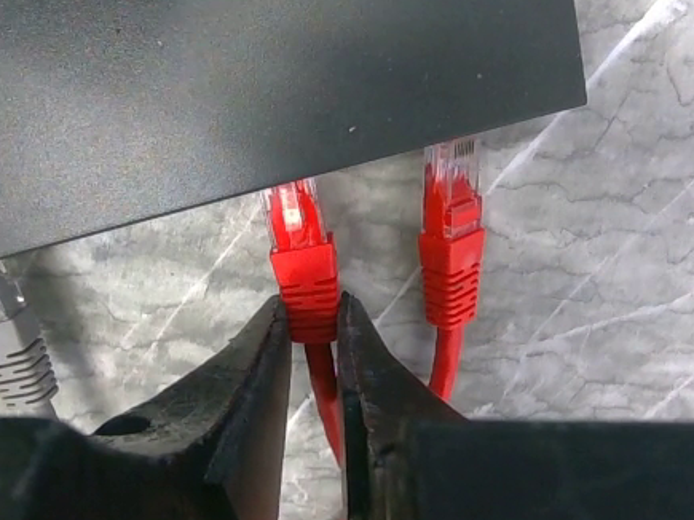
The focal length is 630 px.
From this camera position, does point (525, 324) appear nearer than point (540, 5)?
No

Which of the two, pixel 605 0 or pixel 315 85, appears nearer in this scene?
pixel 315 85

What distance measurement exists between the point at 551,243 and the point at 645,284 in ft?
0.087

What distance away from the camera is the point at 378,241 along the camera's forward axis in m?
0.147

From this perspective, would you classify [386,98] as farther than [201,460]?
Yes

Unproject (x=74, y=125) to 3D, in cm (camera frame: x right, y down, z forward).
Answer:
(-4.9, -2.4, 11.0)

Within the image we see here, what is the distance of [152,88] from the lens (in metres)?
0.108

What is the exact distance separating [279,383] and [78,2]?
0.248ft

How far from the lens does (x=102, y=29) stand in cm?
10.4

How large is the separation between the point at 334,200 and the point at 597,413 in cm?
9.0

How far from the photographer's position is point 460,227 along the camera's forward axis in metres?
0.136

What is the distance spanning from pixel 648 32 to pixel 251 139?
0.087 metres

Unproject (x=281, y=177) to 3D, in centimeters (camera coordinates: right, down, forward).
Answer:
(-1.2, -1.5, 11.5)

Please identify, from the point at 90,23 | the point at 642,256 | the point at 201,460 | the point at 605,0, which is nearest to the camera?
the point at 201,460

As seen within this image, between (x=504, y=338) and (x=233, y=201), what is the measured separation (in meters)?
0.074

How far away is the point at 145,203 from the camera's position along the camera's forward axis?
0.116 metres

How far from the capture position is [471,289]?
0.473 feet

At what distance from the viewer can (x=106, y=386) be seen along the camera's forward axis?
0.161m

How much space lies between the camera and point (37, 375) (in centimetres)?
14.3

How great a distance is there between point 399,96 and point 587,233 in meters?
0.065

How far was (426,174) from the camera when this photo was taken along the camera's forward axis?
5.42 inches

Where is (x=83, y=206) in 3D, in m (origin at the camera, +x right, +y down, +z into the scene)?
(-0.049, -0.010, 0.116)

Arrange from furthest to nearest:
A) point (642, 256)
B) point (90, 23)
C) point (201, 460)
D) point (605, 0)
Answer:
point (642, 256)
point (605, 0)
point (90, 23)
point (201, 460)
